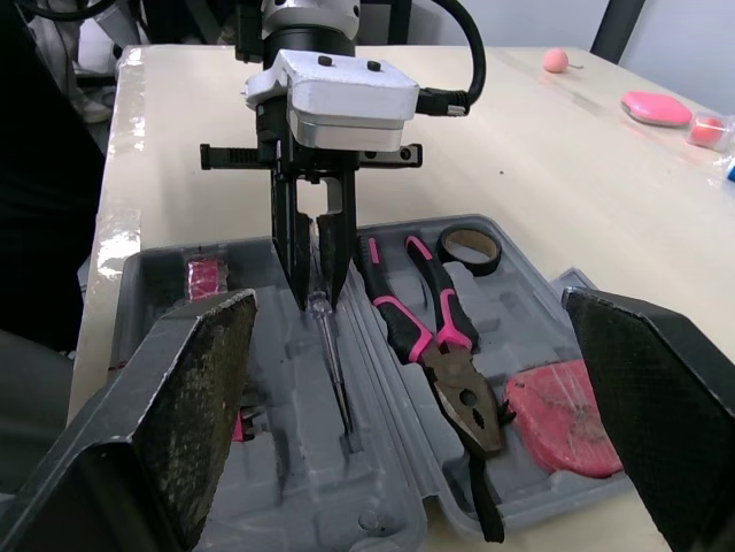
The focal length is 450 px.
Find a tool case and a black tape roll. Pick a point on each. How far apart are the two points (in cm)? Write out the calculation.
Tool case: pixel (307, 488), depth: about 18.7 cm
Black tape roll: pixel (473, 238), depth: about 31.8 cm
Offset across the image: about 15.3 cm
Depth offset = 31.8 - 18.7 = 13.1 cm
Total distance = sqrt(offset across the image^2 + depth offset^2) = sqrt(15.3^2 + 13.1^2) = 20.1 cm
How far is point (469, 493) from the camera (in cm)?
18.8
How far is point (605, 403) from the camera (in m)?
0.085
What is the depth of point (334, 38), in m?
0.208
